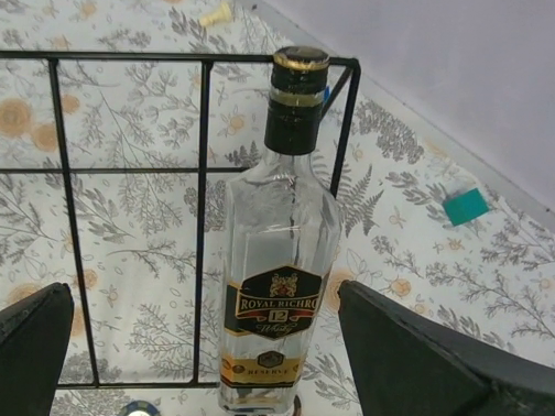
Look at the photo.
Input: Setting something down next to the green block @ (466, 206) but not between the bottle @ (282, 208) and the green block @ (466, 206), which side of the green block @ (466, 206) should it go, right or left?
Output: Right
Input: Suppose the bottle @ (282, 208) and the green block @ (466, 206) swapped spots. In the image, which side of the bottle @ (282, 208) would the green block @ (466, 206) then be on: left or right?
Output: Left
